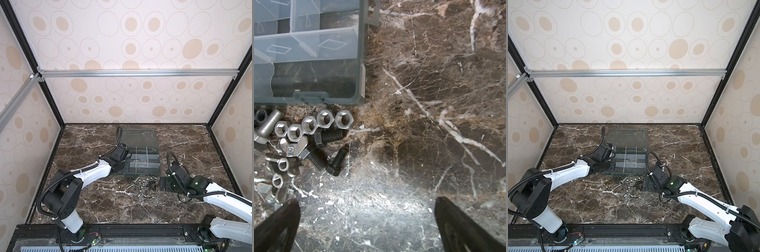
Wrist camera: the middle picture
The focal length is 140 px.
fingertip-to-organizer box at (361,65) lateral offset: Left by 5 mm
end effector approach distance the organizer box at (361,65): 92 mm
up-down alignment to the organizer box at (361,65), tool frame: Up by 73 mm
